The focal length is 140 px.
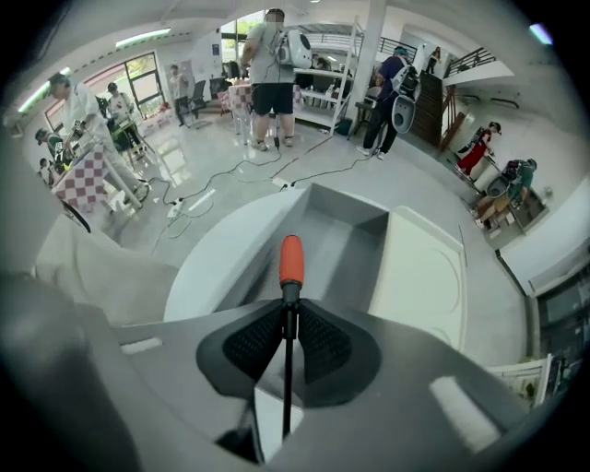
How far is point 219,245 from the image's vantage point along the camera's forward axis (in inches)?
8.42

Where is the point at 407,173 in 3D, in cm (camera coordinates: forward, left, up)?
(176.5, -180.4, 94.2)

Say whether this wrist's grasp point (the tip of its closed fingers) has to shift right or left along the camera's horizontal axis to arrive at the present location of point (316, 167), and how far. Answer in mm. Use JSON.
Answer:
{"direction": "right", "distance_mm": 274}

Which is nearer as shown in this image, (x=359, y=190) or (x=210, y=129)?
(x=359, y=190)

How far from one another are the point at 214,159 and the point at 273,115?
202.9cm

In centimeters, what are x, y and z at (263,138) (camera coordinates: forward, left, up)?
(154.5, 38.2, 118.6)

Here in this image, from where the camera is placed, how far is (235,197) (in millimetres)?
1171

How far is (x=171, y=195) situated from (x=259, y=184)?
95.3 centimetres

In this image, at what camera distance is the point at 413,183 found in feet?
5.346

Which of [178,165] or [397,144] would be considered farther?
[397,144]

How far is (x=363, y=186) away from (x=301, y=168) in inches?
28.44

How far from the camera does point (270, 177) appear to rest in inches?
53.07

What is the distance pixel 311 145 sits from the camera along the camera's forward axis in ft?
5.985

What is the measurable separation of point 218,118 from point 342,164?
125.80 inches

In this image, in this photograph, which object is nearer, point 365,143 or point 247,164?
point 247,164

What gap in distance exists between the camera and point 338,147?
189.3 centimetres

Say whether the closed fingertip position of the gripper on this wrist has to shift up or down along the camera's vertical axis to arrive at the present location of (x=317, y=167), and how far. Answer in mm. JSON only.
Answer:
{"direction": "up", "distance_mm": 814}

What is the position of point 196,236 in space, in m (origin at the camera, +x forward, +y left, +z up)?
(0.940, 0.736, -0.027)

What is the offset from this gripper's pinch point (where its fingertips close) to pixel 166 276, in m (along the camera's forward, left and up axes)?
(0.645, 0.879, -0.248)

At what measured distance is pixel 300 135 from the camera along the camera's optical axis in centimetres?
201.5

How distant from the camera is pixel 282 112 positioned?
1356mm

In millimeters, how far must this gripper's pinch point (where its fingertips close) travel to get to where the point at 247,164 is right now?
1668

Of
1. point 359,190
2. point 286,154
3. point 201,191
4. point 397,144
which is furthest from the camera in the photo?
point 397,144

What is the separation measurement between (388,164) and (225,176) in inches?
91.02

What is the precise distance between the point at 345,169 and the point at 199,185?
165.9cm

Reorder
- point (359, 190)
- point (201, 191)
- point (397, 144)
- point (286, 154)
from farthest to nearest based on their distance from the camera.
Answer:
point (397, 144) → point (286, 154) → point (359, 190) → point (201, 191)

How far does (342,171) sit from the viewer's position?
1.528 m
